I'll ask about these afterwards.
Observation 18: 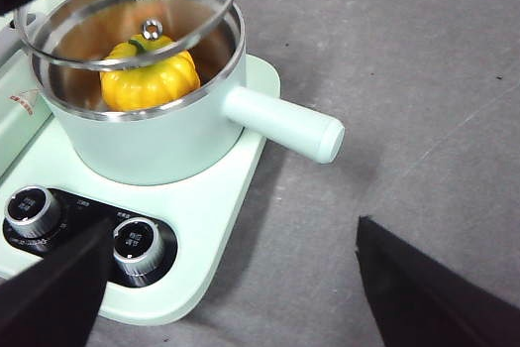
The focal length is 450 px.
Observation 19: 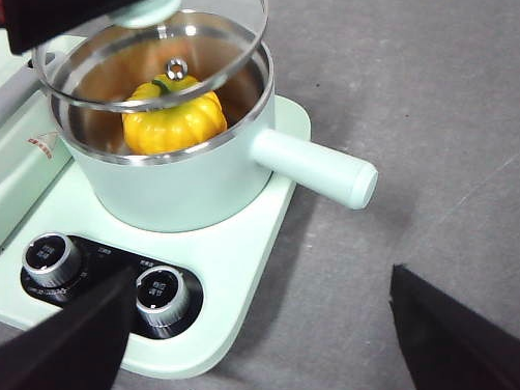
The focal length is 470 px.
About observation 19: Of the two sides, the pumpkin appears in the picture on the left.
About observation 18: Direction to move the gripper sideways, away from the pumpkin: right.
